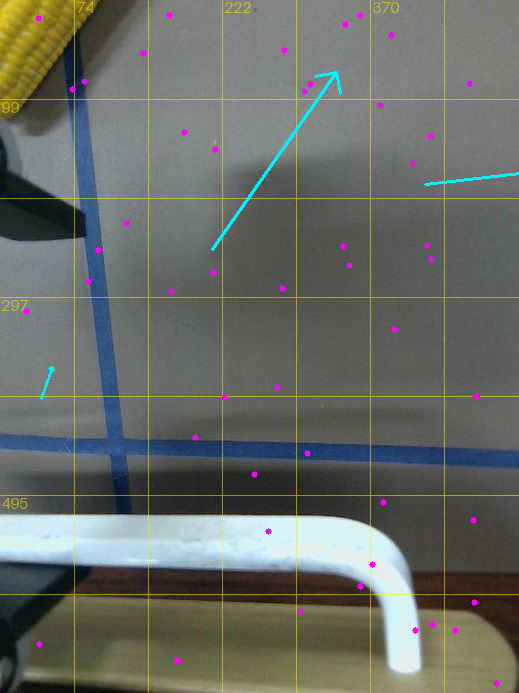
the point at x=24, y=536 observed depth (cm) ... 13.9
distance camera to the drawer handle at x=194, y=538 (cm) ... 13.8
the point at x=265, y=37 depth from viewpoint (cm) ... 23.1
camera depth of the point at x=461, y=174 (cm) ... 22.9
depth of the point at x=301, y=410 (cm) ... 26.8
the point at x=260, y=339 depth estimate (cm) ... 26.4
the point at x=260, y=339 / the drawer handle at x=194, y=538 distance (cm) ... 13.9
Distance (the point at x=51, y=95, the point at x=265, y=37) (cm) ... 11.2
